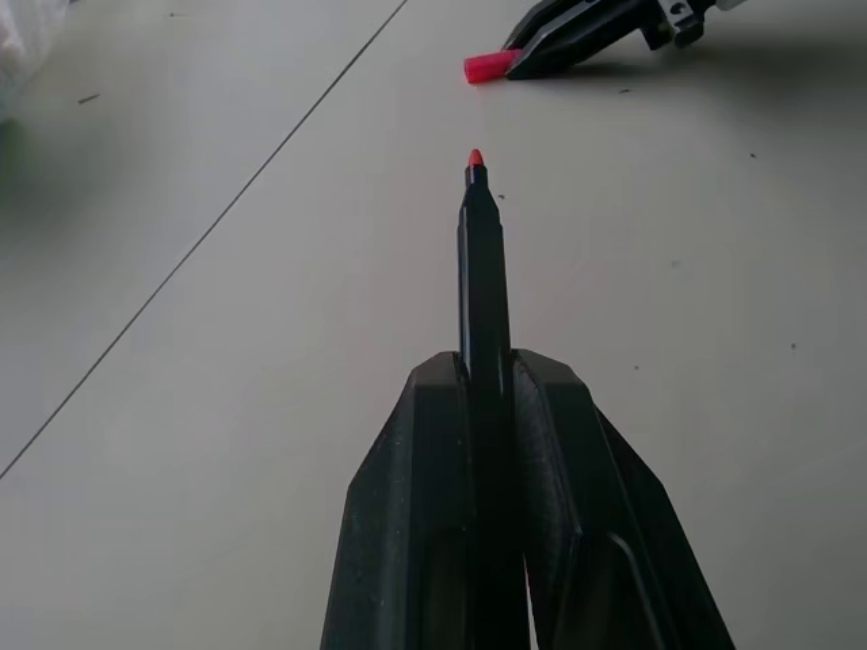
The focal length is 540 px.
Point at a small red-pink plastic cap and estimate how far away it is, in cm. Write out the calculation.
Position in the image: (482, 68)
Endpoints: (465, 72), (513, 60)
Size in pixels = √((513 − 465)² + (72 − 60)²) = 49 px
Real size ≈ 2.5 cm
Distance = focal length × real size ÷ size in pixels = 540 × 2.5 ÷ 49 = 27.6 cm
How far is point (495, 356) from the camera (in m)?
0.090
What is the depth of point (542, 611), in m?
0.065
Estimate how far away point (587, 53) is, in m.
0.261
